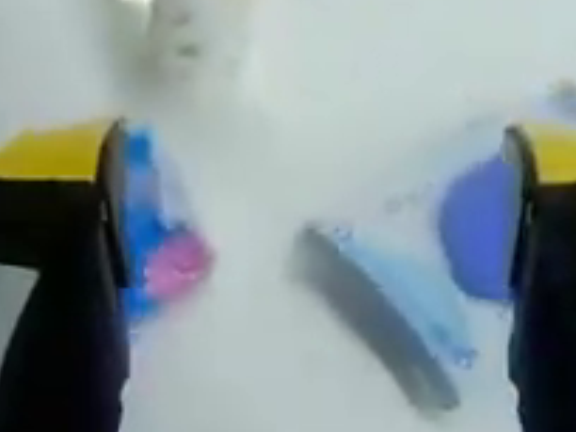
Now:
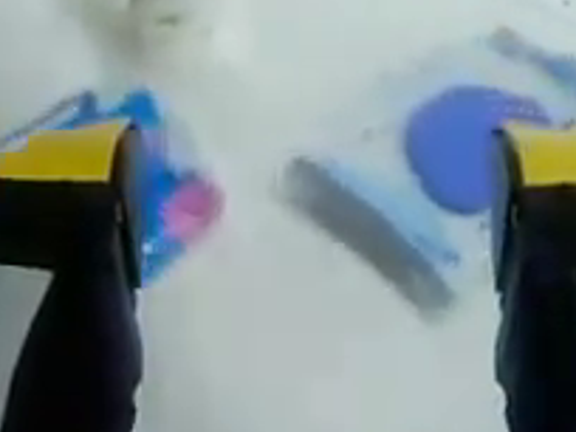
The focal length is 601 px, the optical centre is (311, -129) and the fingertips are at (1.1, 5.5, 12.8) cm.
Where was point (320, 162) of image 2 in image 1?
[333, 233]
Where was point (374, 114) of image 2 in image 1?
[406, 179]
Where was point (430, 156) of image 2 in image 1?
[463, 234]
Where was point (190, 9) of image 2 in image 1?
[209, 42]
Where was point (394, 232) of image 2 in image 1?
[407, 322]
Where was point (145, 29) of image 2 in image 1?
[165, 58]
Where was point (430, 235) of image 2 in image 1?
[448, 326]
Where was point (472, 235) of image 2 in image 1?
[494, 322]
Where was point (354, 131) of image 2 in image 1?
[379, 198]
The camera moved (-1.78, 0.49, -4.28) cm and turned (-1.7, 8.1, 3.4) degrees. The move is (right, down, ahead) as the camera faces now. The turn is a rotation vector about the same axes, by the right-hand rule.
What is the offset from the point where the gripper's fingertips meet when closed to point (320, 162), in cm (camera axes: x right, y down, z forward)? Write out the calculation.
Same point in image 1: (333, 233)
Lens distortion: too large to triangulate
Depth: about 27.4 cm
Right of the camera: about 0.4 cm
Down from the camera: about 14.5 cm
Offset = (right, down, depth) - fingertips = (0.4, 14.5, 27.4) - (1.1, 5.5, 12.8) = (-0.7, 9.0, 14.6) cm
Between the fingers? no
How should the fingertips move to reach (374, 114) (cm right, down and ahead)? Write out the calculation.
Same point in image 1: (406, 179)
Lens distortion: too large to triangulate
Depth: about 32.4 cm
Right of the camera: about 3.6 cm
Down from the camera: about 14.0 cm
Offset = (right, down, depth) - fingertips = (3.6, 14.0, 32.4) - (1.1, 5.5, 12.8) = (2.5, 8.5, 19.6) cm
Between the fingers? no
